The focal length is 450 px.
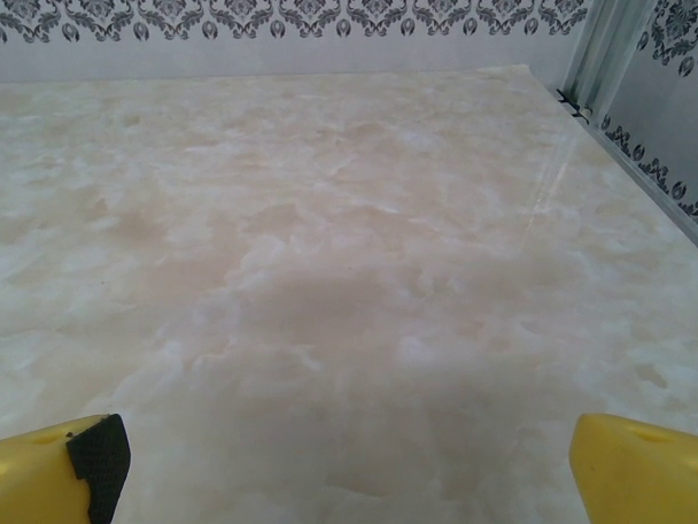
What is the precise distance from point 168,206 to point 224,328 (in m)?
0.109

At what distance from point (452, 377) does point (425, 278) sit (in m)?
0.062

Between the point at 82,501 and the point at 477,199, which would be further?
the point at 477,199

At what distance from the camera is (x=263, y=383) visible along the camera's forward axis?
19.9 centimetres

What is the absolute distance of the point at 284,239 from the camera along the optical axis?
0.875ft

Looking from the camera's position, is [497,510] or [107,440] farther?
[497,510]

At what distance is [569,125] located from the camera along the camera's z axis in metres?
0.376

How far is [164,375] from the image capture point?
20.1 cm

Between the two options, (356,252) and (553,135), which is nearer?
(356,252)

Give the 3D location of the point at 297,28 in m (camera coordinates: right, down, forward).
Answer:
(-0.046, -0.211, 0.407)

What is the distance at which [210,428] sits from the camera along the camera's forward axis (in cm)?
18.4

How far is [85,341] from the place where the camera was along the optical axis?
0.698ft

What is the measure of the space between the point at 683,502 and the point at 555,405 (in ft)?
0.458

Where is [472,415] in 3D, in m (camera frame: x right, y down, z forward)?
(0.052, 0.065, 0.191)

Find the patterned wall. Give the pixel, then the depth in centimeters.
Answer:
(292, 14), 40.0 centimeters

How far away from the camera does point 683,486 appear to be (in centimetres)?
6.4

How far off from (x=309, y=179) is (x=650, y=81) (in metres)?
0.323

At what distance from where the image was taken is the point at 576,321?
0.748ft
